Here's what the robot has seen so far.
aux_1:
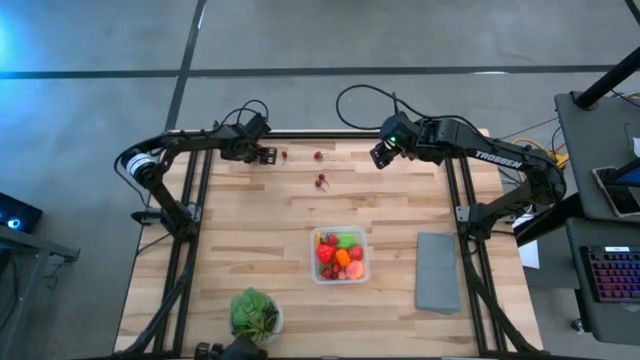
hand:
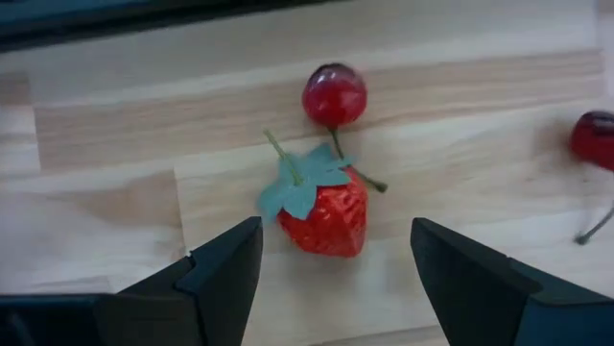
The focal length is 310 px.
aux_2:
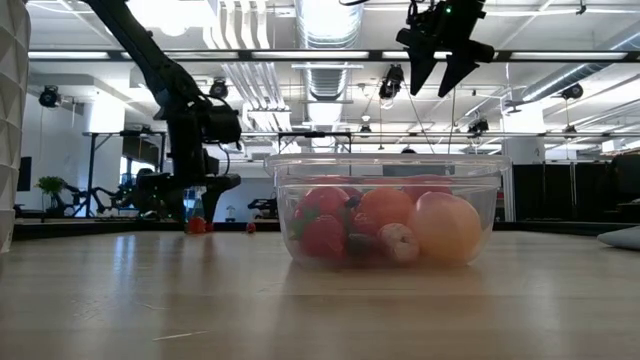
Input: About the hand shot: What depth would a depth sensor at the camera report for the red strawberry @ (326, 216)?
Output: 9.8 cm
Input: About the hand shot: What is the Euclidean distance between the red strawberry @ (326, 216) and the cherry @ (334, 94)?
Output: 4.3 cm
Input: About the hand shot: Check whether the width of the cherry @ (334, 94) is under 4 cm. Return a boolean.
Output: true
